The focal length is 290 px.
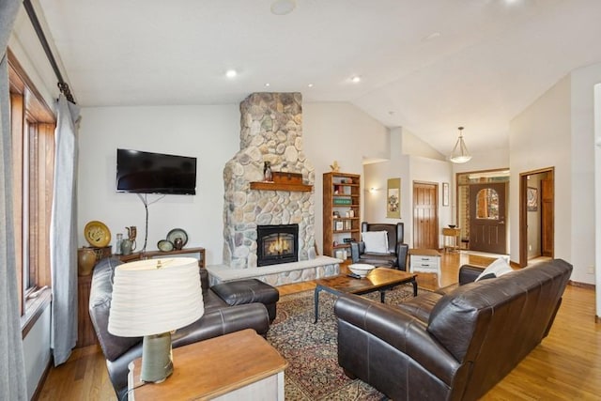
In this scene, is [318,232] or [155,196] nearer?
[155,196]

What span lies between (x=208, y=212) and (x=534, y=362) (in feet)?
14.9

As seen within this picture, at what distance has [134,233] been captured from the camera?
416 cm

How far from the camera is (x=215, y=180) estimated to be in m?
5.08

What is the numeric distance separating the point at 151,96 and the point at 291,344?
12.2 feet

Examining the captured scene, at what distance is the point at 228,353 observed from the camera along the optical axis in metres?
1.49

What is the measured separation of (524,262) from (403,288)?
3661mm

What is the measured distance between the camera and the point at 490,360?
1755 mm

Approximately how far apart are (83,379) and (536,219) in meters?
9.52

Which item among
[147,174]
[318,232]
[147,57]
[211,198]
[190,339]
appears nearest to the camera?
[190,339]

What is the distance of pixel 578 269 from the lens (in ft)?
15.6

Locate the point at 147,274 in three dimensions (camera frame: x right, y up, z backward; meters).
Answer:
(-0.59, -0.28, -1.12)

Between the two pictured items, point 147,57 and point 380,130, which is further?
point 380,130

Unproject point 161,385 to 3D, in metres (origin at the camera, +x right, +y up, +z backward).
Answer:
(-0.59, -0.79, -1.24)

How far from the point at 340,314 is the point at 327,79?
3818 mm

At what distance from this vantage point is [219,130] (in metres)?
5.13

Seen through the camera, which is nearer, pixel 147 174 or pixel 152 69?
pixel 152 69

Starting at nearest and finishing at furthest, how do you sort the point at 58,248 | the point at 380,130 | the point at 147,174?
the point at 58,248 < the point at 147,174 < the point at 380,130

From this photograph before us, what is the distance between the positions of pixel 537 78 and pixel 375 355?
578 cm

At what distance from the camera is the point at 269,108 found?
16.7 feet

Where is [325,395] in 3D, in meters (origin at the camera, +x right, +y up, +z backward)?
(0.17, -1.36, -2.02)

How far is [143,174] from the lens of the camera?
4.19 m

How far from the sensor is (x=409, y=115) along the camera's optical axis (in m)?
6.99
